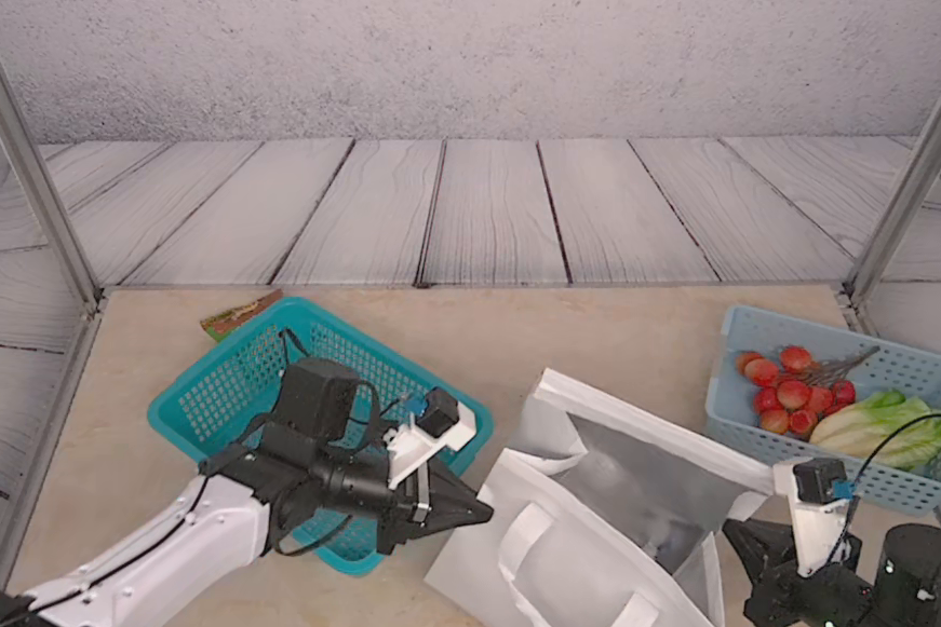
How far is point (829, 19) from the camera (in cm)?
95.8
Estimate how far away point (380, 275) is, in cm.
126.8
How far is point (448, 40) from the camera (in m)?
0.98
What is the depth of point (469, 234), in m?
1.20
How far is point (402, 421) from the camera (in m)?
0.69
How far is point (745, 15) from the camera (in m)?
0.95
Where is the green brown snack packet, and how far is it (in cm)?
(216, 325), 117.5 cm
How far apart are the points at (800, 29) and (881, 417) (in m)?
0.48
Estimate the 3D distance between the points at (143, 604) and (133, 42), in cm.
73.3
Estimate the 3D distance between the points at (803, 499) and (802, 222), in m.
0.66
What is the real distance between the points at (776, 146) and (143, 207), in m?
0.88
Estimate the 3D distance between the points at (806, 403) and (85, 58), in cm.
99.8
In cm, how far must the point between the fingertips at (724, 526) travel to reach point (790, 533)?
10.7
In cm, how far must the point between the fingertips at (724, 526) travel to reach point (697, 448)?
10.7
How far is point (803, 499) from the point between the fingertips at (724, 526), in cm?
12.1
